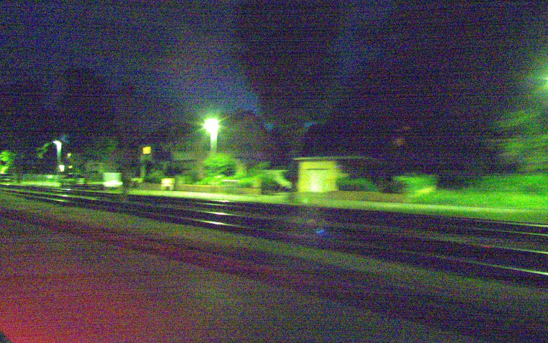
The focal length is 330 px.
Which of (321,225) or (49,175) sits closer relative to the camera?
(321,225)

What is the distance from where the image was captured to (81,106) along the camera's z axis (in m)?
29.3

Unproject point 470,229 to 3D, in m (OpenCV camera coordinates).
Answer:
(5.69, 1.64, 9.97)

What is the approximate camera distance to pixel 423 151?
98.1 feet

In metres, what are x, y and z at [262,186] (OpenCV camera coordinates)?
(-0.94, 1.15, 27.02)

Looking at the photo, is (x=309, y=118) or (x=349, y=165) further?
(x=349, y=165)

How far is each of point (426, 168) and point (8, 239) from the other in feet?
100.0

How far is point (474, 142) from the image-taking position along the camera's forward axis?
1092 inches

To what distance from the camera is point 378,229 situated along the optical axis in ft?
32.0

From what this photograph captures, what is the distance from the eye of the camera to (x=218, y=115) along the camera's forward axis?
48.3 meters

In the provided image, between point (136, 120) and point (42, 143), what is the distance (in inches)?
1361

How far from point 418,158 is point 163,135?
1485 inches

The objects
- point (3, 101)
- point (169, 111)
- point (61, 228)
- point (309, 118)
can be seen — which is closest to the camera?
point (61, 228)

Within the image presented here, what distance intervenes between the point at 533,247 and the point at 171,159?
43894 millimetres

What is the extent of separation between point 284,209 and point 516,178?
16.4m

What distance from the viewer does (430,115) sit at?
2963cm

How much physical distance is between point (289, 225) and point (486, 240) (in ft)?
17.5

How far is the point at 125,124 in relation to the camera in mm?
17640

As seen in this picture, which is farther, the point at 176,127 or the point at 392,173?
the point at 176,127

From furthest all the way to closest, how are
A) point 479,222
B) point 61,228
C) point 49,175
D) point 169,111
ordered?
point 49,175 > point 169,111 > point 479,222 > point 61,228

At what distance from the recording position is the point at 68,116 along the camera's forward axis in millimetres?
28913

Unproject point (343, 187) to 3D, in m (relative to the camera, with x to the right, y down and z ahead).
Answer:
(4.72, 1.03, 22.99)

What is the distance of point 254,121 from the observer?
44.9 meters
